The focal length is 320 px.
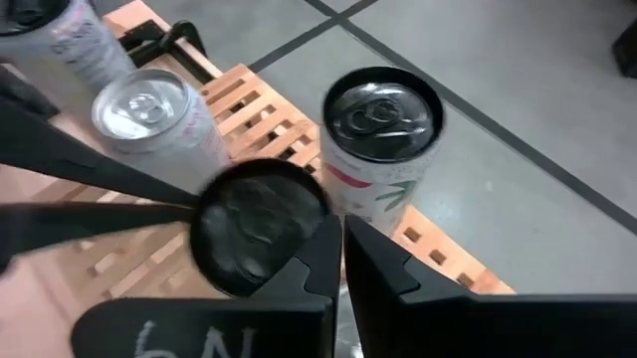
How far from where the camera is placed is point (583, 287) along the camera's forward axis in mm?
1193

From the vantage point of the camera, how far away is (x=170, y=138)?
18.4cm

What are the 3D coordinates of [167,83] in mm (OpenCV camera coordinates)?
(-91, -57, 197)

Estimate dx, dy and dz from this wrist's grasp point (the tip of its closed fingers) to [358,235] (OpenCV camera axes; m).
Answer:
(0.001, -0.003, -0.022)

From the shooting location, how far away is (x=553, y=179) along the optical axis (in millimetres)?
1408

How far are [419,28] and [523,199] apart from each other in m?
1.130

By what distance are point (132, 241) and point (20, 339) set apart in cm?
27.5

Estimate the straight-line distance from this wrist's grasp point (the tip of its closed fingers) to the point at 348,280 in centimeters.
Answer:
1.8

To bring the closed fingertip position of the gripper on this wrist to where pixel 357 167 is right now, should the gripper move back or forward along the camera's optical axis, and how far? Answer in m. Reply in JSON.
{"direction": "forward", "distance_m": 0.028}

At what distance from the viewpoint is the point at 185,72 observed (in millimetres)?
592

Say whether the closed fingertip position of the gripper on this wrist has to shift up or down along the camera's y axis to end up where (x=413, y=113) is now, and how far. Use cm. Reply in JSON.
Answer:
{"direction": "up", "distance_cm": 4.6}

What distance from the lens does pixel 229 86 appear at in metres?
0.358

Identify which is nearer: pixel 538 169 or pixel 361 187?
pixel 361 187

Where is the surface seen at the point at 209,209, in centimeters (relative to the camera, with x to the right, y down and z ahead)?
(-4.0, 1.3, 12.2)

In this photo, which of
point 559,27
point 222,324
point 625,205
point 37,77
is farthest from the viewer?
point 559,27

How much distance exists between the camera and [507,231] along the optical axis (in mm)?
1301

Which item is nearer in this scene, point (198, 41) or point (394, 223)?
point (394, 223)

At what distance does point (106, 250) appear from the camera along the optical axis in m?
0.270

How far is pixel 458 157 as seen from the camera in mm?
1468

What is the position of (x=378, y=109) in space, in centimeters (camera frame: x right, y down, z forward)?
(2.8, -3.0, 14.4)

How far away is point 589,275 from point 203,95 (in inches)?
59.90

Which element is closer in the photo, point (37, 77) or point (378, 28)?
point (37, 77)

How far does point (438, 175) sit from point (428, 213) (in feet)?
0.633

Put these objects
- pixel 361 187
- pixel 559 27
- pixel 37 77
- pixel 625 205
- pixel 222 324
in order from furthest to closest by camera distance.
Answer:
pixel 559 27
pixel 625 205
pixel 37 77
pixel 361 187
pixel 222 324

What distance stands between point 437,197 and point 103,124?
1359mm

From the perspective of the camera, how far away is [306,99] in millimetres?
1629

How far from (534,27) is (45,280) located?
2403 millimetres
